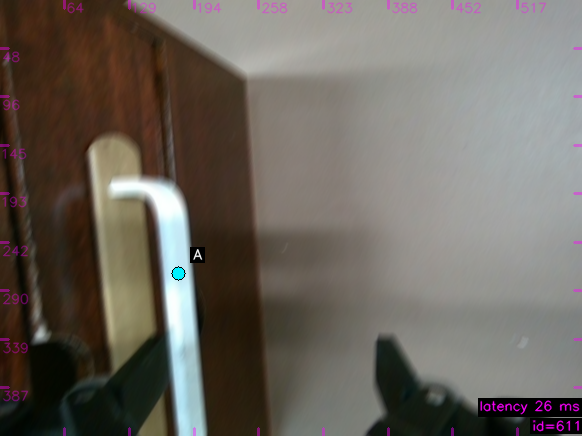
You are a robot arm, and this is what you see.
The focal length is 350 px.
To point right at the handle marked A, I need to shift 4.0 centimetres left and 4.1 centimetres up.
